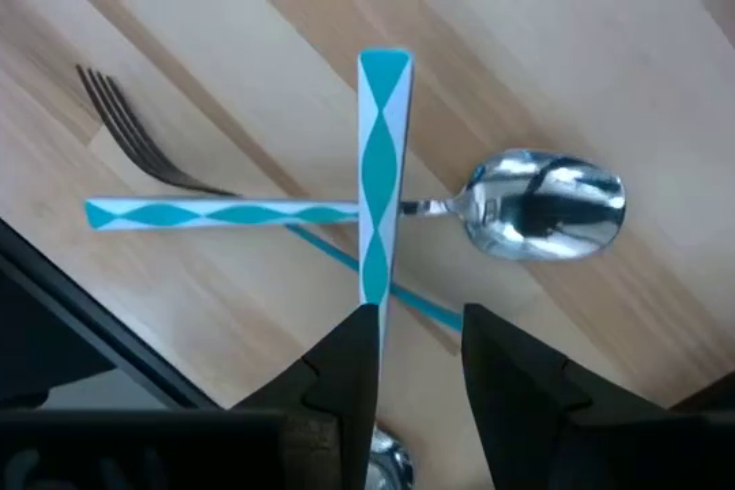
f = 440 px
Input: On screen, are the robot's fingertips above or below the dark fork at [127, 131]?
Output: below
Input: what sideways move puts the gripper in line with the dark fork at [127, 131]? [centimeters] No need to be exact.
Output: 10 to the left
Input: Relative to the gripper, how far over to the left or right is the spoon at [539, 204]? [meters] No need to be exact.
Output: 0.04 to the right
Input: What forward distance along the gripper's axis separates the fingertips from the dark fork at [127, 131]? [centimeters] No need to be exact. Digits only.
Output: 7
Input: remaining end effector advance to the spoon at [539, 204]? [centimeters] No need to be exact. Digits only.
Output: 4
